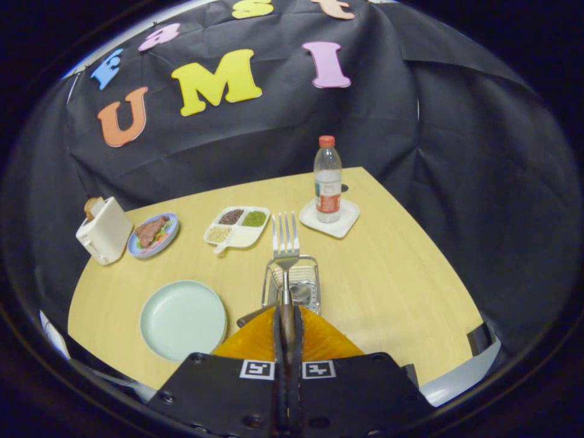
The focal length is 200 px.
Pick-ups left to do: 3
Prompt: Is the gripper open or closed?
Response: Closed, holding a fork

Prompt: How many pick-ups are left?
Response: There are 3 pick-ups left to do.

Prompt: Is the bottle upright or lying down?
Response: Upright

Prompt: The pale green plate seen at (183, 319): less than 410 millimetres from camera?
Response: yes

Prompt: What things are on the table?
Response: Toaster, plates, food, divided dish, bottle, wire rack

